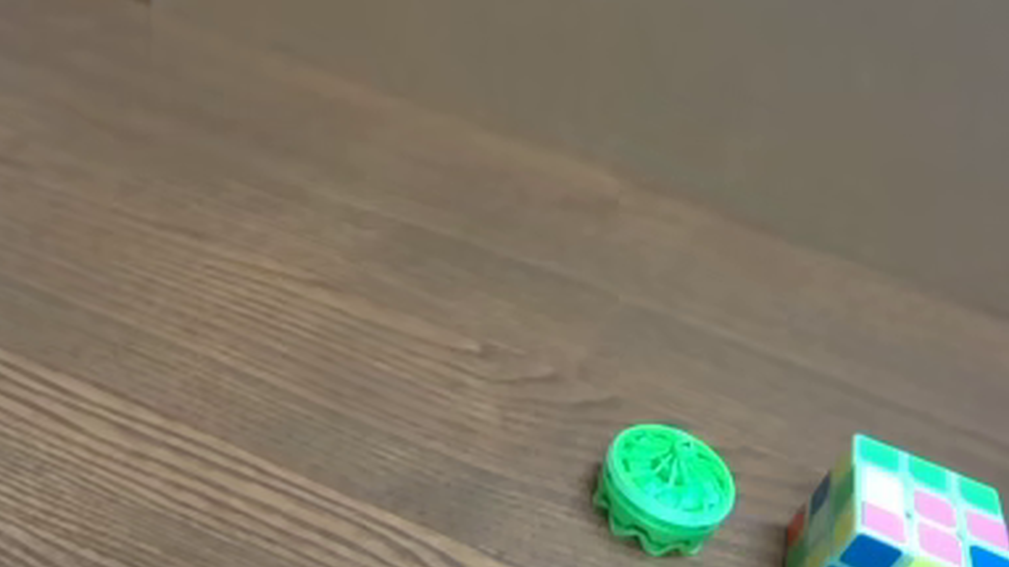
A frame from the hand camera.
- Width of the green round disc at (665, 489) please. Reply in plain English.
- It's about 49 mm across.
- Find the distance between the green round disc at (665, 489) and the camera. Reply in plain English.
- I'd say 329 mm.
